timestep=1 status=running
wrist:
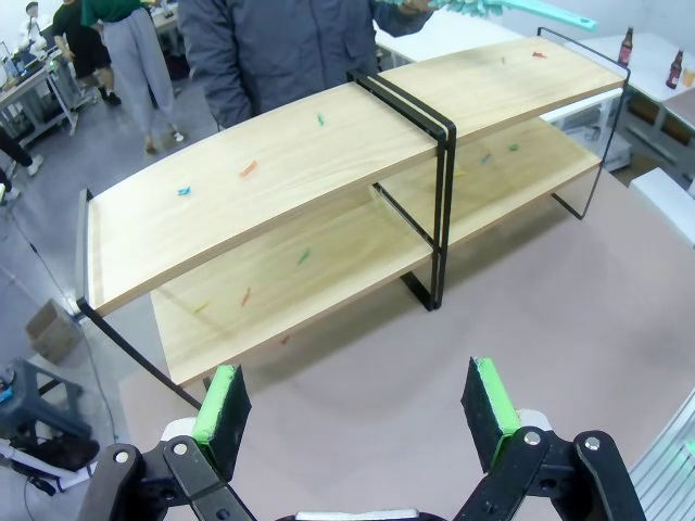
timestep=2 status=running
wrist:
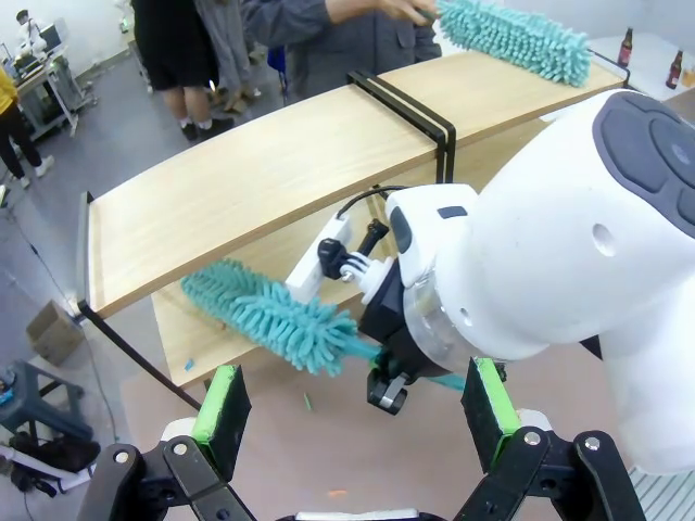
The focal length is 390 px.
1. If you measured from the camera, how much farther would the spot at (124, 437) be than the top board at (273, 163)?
approximately 37.0 inches
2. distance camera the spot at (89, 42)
approximately 121.4 inches
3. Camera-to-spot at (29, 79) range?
approximately 92.0 inches
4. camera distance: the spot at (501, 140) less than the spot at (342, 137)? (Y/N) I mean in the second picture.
N
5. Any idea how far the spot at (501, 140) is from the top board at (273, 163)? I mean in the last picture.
approximately 18.5 inches
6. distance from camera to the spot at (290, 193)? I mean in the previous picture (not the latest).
approximately 15.2 inches
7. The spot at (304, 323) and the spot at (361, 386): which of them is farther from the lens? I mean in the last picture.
the spot at (361, 386)
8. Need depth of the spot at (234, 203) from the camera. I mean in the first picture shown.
approximately 15.3 inches
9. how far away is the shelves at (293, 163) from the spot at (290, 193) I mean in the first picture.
approximately 2.0 inches
